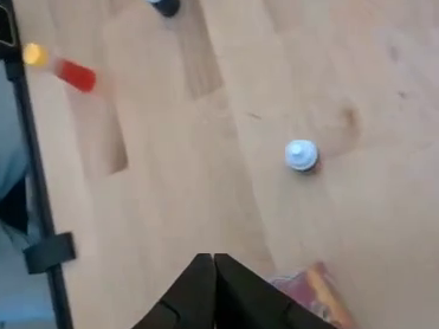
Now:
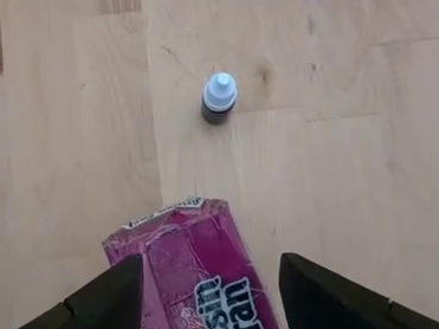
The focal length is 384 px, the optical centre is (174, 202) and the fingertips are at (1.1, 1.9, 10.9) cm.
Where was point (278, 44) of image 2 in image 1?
[360, 82]
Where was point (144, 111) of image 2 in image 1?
[242, 175]
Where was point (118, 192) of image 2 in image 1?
[230, 247]
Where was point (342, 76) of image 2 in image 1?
out of view
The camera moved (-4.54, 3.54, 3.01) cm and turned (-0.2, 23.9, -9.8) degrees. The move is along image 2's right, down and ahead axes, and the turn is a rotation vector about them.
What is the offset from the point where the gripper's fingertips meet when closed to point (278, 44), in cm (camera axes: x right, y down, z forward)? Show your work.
Same point in image 1: (360, 82)
Lens distortion: small
Corrected for the turn = (360, 82) rotated by (0.2, -23.9, 9.8) degrees = (203, 111)
Disparity in x = 203 − 278 = -75 px
Pixels from centre = 203 − 174 = 29 px
Depth = (focal length × move right − pixels from centre × move ahead) / disparity = (384 × (-4.54) − 29 × 3.01) / (-75) = (-1743.36 − 87.29) / (-75) = -1830.65 / (-75) = 24.4 cm
Right of the camera = (x − centre x) × depth / focal length = (278 − 174) × 24.4 / 384 = 6.6 cm
Down from the camera = (y − centre y) × depth / focal length = (44 − 202) × 24.4 / 384 = -10.0 cm
From the fingertips = (right, down, depth) − fingertips = (6.6, -10.0, 24.4) − (1.1, 1.9, 10.9) = (5.5, -11.9, 13.5) cm
Would the fingertips close on that exact spot? no
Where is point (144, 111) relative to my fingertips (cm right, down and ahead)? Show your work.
Same point in image 1: (242, 175)
Lens distortion: small
Corrected for the turn = (242, 175) rotated by (0.2, -23.9, 9.8) degrees = (84, 171)
Disparity in x = 84 − 144 = -60 px
Pixels from centre = 84 − 174 = -90 px
Depth = (focal length × move right − pixels from centre × move ahead) / disparity = (384 × (-4.54) − (-90) × 3.01) / (-60) = (-1743.36 − (-270.9)) / (-60) = -1472.46 / (-60) = 24.5 cm
Right of the camera = (x − centre x) × depth / focal length = (144 − 174) × 24.5 / 384 = -1.9 cm
Down from the camera = (y − centre y) × depth / focal length = (111 − 202) × 24.5 / 384 = -5.8 cm
From the fingertips = (right, down, depth) − fingertips = (-1.9, -5.8, 24.5) − (1.1, 1.9, 10.9) = (-3.0, -7.7, 13.6) cm
Would the fingertips close on that exact spot? no
